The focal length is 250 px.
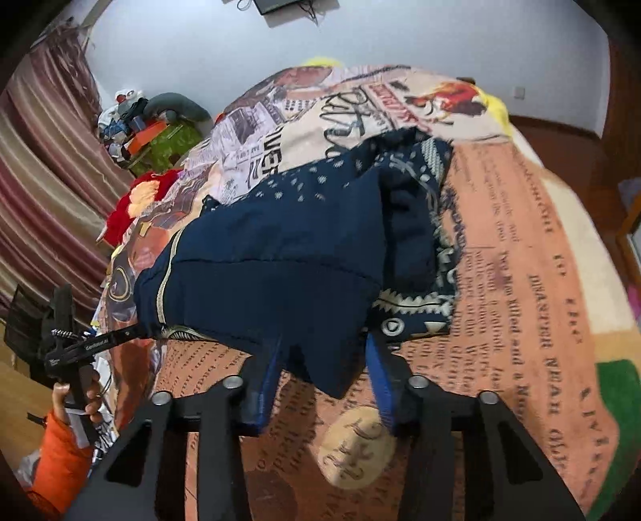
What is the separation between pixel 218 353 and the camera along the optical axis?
0.17 metres

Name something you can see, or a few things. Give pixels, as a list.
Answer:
- orange sleeve [60,457]

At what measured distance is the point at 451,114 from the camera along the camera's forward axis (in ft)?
1.02

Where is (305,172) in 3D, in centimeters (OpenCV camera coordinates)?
(-2.0, -11.3, 26.9)

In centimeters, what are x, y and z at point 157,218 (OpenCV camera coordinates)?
(-35.7, -11.2, 43.6)

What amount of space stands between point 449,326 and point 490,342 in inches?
1.11

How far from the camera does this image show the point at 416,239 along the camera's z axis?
5.65 inches

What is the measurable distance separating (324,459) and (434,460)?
5.7cm

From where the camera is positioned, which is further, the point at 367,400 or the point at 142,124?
the point at 142,124

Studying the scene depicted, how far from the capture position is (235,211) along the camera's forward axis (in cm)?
18.2

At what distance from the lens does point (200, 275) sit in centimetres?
17.5

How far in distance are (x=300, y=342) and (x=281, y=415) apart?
41 mm

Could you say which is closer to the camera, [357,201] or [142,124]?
[357,201]

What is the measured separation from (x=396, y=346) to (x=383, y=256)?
5.2 cm

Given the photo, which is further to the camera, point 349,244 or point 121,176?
point 121,176

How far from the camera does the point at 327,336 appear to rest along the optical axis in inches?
4.80

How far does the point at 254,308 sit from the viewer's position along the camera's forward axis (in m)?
0.15

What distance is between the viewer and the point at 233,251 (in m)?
0.16
